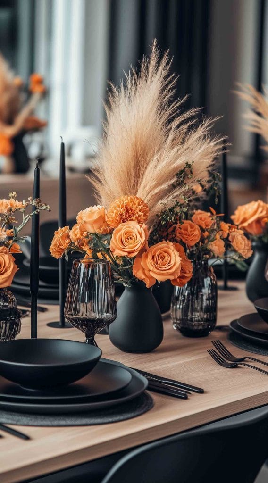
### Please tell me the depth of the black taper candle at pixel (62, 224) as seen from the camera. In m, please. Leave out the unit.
1.76

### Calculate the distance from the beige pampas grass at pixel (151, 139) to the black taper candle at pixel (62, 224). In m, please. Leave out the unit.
0.23

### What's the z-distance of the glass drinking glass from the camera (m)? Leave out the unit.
1.57

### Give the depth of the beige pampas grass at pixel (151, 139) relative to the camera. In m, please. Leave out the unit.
1.64

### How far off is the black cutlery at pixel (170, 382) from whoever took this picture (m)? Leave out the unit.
1.49

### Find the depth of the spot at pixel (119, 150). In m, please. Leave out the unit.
1.64

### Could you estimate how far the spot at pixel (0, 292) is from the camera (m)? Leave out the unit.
1.59

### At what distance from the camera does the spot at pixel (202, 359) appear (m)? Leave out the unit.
1.63

